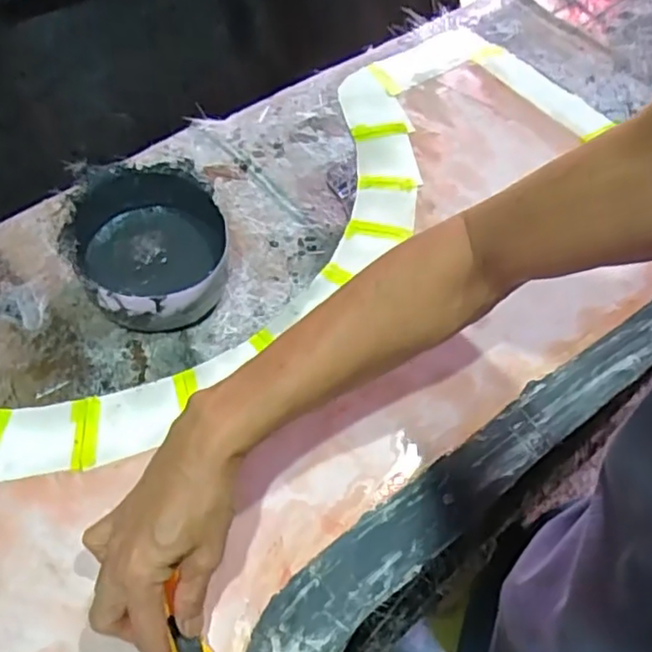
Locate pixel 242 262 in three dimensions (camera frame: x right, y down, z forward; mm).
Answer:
(-105, -80, 787)

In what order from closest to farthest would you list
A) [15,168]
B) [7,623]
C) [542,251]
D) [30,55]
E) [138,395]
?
1. [542,251]
2. [7,623]
3. [138,395]
4. [30,55]
5. [15,168]

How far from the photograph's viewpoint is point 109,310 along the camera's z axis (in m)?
0.672

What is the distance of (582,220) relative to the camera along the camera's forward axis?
325mm

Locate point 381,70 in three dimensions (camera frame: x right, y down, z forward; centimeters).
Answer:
(6.4, -29.1, 71.1)

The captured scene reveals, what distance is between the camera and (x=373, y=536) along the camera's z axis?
0.453m

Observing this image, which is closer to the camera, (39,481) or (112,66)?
(39,481)

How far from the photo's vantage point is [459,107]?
69.0 centimetres

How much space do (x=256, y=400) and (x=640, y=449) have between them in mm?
211

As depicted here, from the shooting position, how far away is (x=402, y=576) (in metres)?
0.447

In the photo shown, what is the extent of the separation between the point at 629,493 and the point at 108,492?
0.345 metres

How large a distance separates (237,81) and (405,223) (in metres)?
1.103

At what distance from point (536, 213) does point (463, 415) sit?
20.3 centimetres

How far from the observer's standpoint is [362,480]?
468 mm

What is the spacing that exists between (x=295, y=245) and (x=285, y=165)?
0.429ft

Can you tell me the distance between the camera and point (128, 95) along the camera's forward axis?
1338mm

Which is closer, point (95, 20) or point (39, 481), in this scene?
point (39, 481)

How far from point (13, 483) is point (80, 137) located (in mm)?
1031

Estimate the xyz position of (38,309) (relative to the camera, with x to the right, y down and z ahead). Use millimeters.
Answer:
(-337, -19, 729)

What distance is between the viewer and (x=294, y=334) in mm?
406

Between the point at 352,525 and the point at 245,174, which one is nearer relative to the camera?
the point at 352,525

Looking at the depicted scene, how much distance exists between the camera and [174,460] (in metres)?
0.365

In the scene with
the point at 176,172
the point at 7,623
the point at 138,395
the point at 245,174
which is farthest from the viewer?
the point at 245,174
